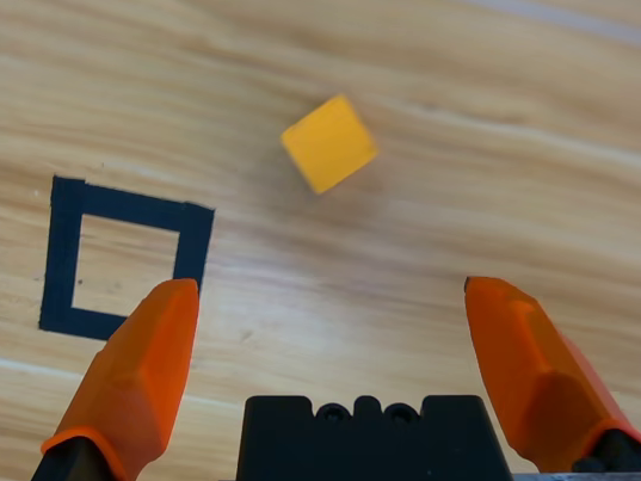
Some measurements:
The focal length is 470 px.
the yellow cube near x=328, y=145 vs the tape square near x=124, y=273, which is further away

the tape square

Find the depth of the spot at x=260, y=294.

30.5 centimeters

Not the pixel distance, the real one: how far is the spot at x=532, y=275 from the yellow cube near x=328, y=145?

16.4 centimeters

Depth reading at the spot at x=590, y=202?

30.2 centimeters

